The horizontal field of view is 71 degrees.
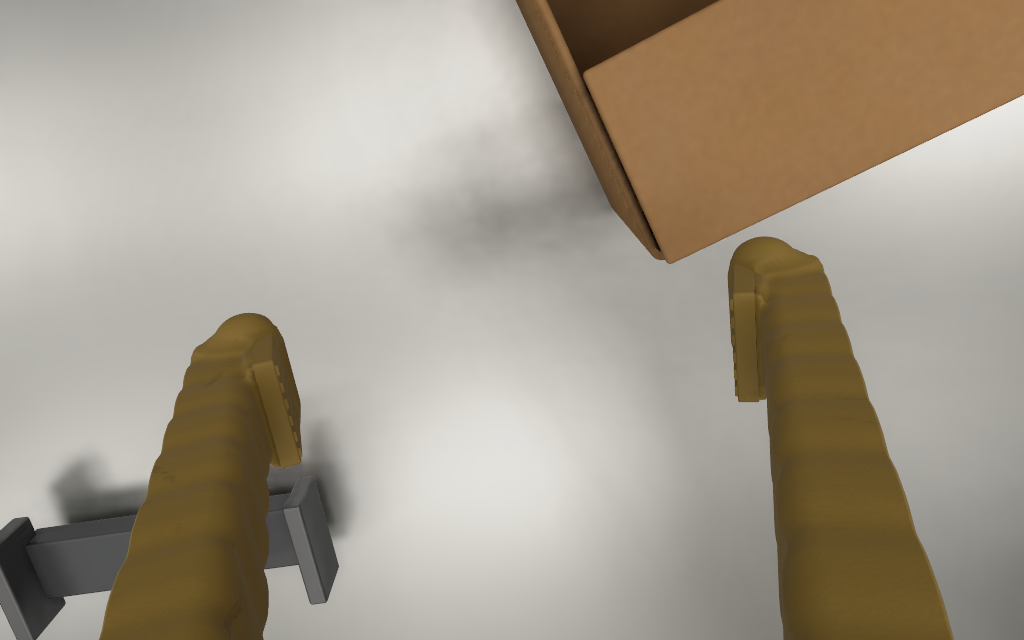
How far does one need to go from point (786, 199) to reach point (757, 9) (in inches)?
3.04

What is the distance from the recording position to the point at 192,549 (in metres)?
0.116

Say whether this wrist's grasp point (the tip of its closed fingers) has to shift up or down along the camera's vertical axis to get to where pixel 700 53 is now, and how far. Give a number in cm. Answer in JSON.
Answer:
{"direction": "up", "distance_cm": 11.1}

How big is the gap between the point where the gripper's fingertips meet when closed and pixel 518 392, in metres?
0.253

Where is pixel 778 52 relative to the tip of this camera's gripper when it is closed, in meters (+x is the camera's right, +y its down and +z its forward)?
(0.108, -0.111, 0.051)

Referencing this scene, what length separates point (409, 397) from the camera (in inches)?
19.03

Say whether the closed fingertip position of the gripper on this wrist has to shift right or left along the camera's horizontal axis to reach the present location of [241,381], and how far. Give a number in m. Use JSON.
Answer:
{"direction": "left", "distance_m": 0.071}

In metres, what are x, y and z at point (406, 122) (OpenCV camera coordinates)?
(-0.063, -0.118, 0.426)

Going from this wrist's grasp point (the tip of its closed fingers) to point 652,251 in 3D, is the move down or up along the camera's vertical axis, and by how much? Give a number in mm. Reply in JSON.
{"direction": "up", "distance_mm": 35}

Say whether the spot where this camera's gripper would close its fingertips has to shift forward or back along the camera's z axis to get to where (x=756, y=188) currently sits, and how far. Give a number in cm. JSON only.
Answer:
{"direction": "forward", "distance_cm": 6.8}

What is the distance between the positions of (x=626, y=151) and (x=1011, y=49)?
15.7 cm

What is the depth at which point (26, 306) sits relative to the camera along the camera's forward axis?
460mm

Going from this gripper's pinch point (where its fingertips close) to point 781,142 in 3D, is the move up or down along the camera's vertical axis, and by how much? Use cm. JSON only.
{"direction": "up", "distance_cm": 7.8}

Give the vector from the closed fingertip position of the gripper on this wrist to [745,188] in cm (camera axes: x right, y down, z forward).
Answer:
(10.0, -6.0, 6.8)

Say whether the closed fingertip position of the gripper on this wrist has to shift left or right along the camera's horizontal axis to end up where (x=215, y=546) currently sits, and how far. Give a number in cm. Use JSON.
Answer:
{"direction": "left", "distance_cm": 4.7}

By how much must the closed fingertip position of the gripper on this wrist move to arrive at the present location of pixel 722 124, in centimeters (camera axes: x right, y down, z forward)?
(8.8, -8.5, 5.9)

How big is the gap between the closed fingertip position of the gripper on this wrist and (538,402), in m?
0.258

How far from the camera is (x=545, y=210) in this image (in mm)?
444

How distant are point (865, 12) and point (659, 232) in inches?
4.55

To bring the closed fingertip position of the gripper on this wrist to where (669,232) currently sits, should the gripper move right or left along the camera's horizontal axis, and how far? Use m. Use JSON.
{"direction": "right", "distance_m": 0.069}
